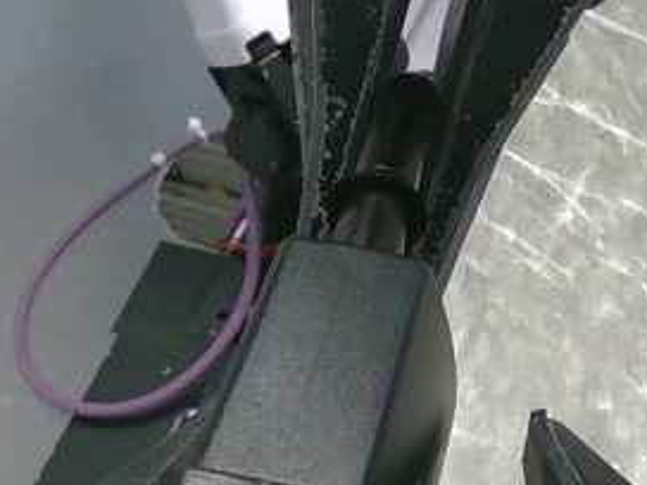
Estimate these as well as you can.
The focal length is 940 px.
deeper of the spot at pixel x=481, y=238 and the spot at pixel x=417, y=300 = spot at pixel x=481, y=238
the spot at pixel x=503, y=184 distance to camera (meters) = 0.566
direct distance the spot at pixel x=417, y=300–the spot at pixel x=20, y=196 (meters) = 0.537
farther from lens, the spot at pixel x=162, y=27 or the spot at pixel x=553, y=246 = spot at pixel x=162, y=27
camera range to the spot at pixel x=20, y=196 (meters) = 0.601
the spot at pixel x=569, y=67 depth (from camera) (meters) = 0.616
